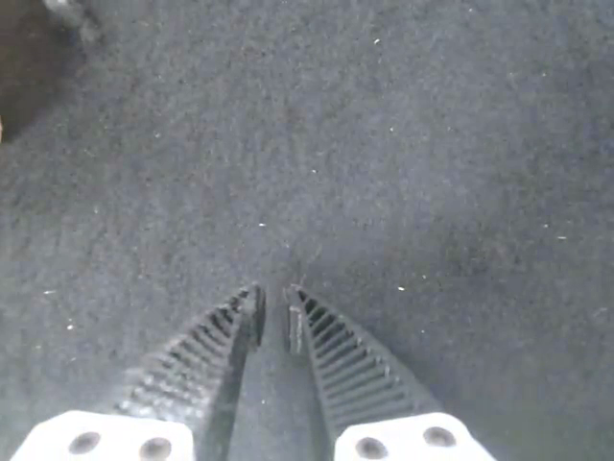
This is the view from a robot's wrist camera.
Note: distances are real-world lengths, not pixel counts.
Work out how far the spot at pixel (506, 407) is from the spot at pixel (138, 402).
4.6 inches.
How far is the spot at pixel (594, 431) away from the spot at pixel (338, 202)?
4.3 inches.
What's the camera depth reading for the spot at pixel (26, 167)?
6.0 inches.
Judging from the image, how far is the spot at pixel (26, 167) from the spot at pixel (285, 156)?
3.6 inches.
Quick one: the spot at pixel (200, 148) or the spot at pixel (138, 402), which is farther out from the camera?
The spot at pixel (200, 148).
Can you tell how far the spot at pixel (594, 431) is from the camera?
5.5 inches.
how far away is the spot at pixel (285, 156) from the camera in this shot
5.9 inches.
